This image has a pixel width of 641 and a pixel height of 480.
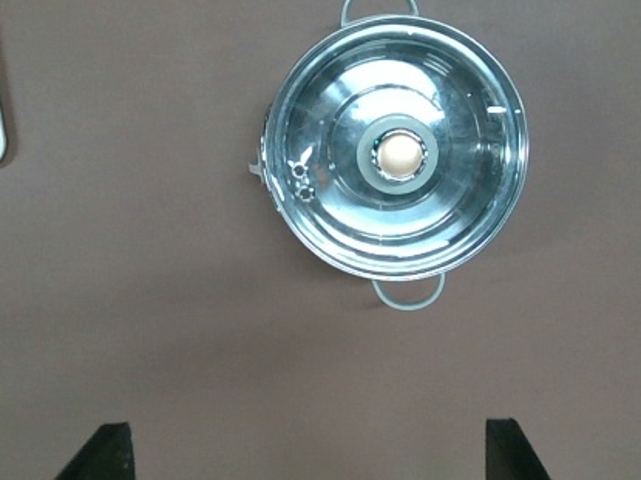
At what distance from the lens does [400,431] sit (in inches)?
28.60

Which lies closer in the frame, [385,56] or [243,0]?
[385,56]

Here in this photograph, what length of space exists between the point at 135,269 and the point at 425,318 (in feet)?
1.127

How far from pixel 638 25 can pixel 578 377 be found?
0.408 meters

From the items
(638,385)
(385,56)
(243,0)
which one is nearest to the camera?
(385,56)

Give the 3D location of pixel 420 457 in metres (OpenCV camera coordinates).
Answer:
(0.123, 0.264, 0.731)

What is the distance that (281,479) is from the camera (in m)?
0.747

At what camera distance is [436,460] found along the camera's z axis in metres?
0.731

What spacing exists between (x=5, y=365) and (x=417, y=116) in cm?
56.9

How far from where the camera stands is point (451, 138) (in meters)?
0.583

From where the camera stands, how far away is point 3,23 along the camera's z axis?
2.191 feet

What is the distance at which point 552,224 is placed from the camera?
670 mm

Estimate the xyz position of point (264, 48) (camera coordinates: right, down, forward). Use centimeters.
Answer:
(-6.1, -21.2, 65.5)

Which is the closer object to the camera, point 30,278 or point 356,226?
point 356,226

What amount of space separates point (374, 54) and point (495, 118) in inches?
5.11

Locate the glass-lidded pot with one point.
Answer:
(397, 150)

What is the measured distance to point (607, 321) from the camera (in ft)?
2.252

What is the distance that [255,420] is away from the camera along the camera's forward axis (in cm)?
73.5
